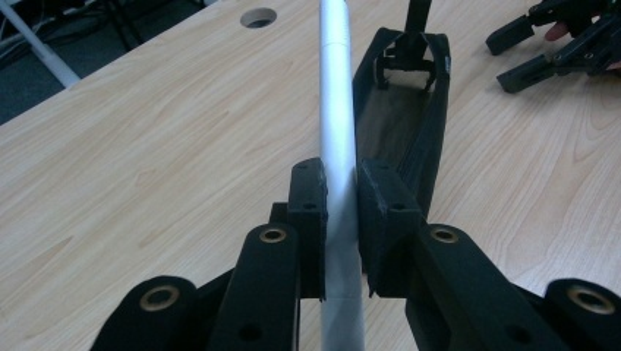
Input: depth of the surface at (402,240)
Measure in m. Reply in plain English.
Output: The surface at (402,240) has a depth from the camera of 0.078 metres.
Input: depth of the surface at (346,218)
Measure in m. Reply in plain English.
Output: The surface at (346,218) has a depth from the camera of 0.098 metres.
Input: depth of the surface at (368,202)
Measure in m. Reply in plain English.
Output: The surface at (368,202) has a depth from the camera of 0.091 metres.
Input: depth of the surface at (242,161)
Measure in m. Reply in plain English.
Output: The surface at (242,161) has a depth from the camera of 0.289 metres.
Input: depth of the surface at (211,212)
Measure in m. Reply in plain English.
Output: The surface at (211,212) has a depth from the camera of 0.263 metres.
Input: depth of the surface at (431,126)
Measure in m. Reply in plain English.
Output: The surface at (431,126) has a depth from the camera of 0.206 metres.
